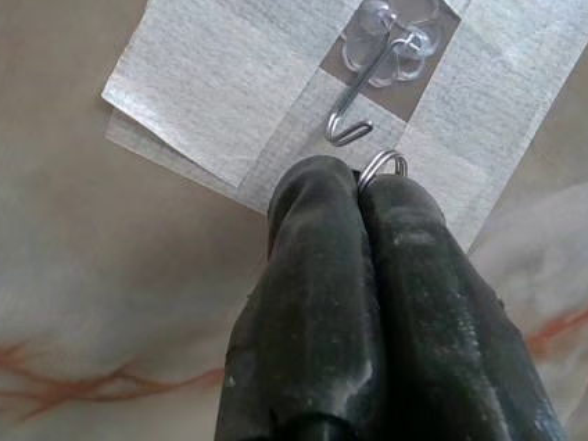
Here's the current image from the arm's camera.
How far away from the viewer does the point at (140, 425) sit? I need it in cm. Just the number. 14.0
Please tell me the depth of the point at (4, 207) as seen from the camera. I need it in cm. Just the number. 11.1
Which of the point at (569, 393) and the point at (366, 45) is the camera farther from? point at (569, 393)
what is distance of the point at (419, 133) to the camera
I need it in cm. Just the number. 13.2
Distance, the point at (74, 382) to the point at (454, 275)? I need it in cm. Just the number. 10.1
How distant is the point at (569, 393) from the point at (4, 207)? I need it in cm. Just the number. 18.1
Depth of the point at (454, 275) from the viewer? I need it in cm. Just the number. 6.4
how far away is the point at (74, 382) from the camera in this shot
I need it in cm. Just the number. 13.1
